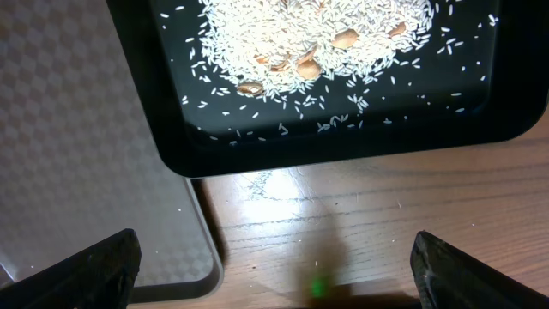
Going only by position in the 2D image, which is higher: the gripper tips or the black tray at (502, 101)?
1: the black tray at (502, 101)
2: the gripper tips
1
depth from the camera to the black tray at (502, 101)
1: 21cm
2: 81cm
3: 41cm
1
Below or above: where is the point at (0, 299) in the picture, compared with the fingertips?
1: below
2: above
1
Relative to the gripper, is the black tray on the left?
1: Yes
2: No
2
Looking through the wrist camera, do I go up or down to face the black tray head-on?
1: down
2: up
2
